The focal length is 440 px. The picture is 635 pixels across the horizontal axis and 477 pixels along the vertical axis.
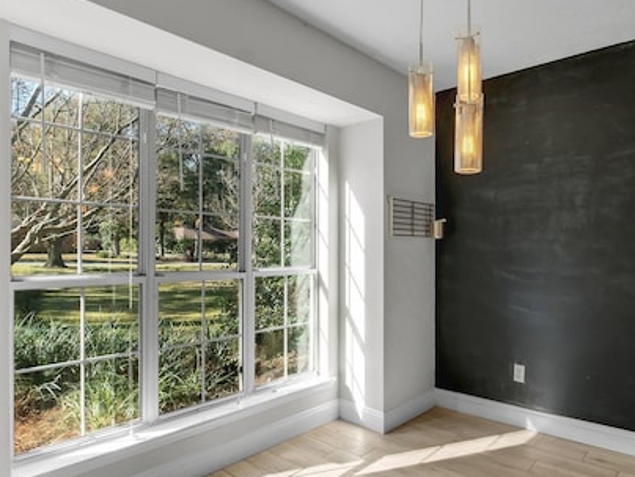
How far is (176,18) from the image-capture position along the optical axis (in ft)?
6.99

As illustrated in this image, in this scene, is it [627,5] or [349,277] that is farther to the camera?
[349,277]

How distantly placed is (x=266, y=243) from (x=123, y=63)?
4.43ft

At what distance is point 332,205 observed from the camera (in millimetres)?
3465

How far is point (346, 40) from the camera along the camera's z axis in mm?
2865

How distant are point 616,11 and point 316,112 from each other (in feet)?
6.21

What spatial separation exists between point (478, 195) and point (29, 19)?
2897 mm

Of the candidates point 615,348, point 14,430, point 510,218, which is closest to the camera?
point 14,430

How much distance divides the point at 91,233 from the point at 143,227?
260mm

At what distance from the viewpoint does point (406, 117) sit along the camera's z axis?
3.41 metres

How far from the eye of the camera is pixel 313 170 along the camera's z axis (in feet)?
11.4

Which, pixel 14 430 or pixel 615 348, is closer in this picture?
pixel 14 430

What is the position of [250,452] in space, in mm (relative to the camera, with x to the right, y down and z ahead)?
(-417, 1379, 2790)

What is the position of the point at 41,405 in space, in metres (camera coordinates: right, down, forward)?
(-1.31, 0.81, 2.20)

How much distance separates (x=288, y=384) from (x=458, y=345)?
1401 mm

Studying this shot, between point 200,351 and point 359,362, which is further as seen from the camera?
point 359,362

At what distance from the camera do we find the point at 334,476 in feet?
8.21

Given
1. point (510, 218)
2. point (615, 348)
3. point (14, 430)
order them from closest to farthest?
point (14, 430), point (615, 348), point (510, 218)

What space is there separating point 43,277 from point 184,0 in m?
1.46

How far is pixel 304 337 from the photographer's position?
3.39 meters

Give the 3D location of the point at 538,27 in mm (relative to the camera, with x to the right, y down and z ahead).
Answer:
(1338, -1262, 2588)

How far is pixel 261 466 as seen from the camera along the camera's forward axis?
2648 millimetres

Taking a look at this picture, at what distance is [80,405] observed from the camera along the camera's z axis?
2318 mm
